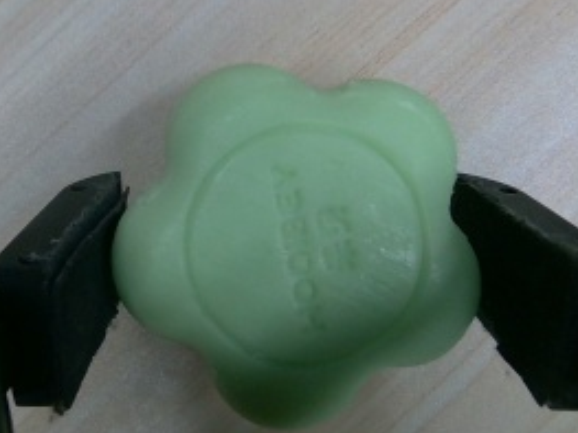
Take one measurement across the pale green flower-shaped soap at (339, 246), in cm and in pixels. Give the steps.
True size ≈ 5.6 cm
Edge pixels: (115, 246), (467, 246)
Size in pixels = 467 − 115 = 352 px
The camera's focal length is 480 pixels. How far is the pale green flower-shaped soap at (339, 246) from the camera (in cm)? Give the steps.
Depth = focal length × true size ÷ size in pixels = 480 × 5.6 ÷ 352 = 7.6 cm
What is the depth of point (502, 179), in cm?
11.3
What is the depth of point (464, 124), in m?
0.11
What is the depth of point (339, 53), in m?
0.11
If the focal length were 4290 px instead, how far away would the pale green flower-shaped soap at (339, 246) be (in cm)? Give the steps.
Depth = focal length × true size ÷ size in pixels = 4290 × 5.6 ÷ 352 = 68.2 cm
